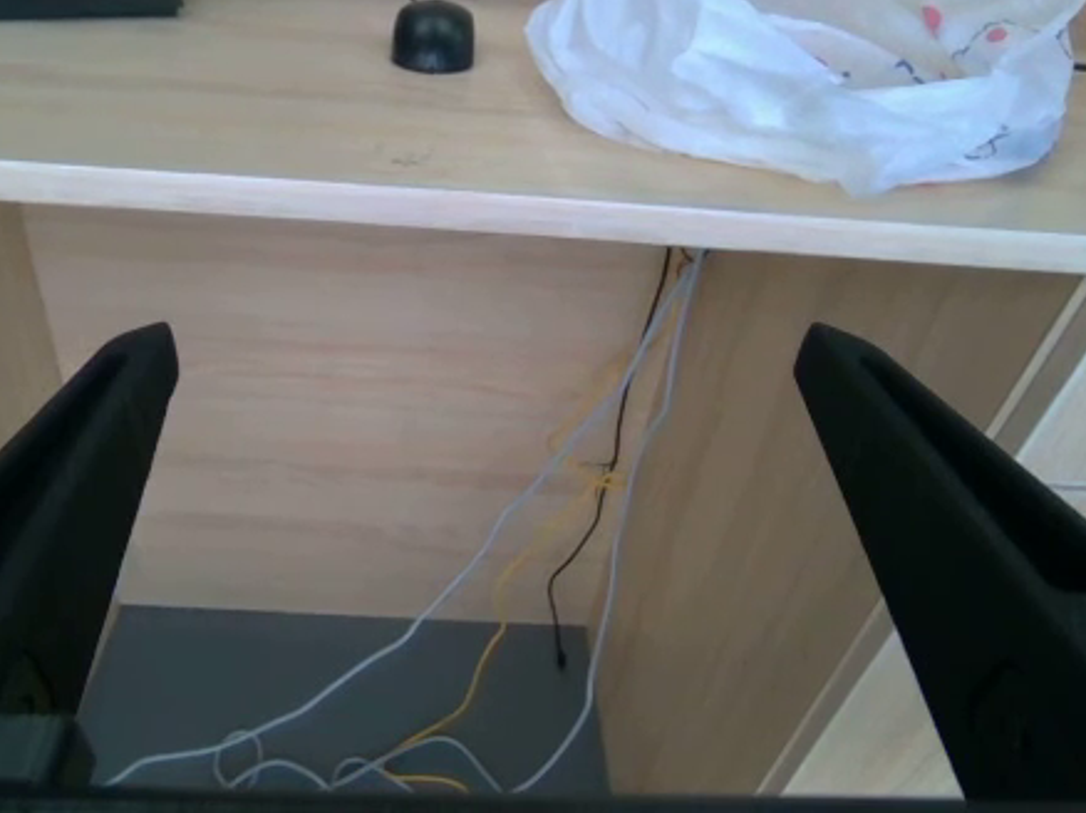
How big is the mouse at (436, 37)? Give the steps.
True span ≈ 4.9 cm
Endpoints: (395, 37), (474, 37)
Span in the image = 474 − 395 = 79 px
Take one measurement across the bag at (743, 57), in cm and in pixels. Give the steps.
True span ≈ 28.9 cm
Endpoints: (534, 57), (1069, 57)
Span in the image = 1069 − 534 = 535 px
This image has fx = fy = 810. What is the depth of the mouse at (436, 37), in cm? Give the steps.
Distance = focal length × true span ÷ span in the image = 810 × 4.9 ÷ 79 = 50.2 cm
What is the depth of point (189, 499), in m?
1.147
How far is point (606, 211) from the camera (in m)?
0.365
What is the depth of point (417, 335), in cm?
96.0
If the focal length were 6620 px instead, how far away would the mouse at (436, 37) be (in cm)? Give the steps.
Distance = focal length × true span ÷ span in the image = 6620 × 4.9 ÷ 79 = 410.6 cm
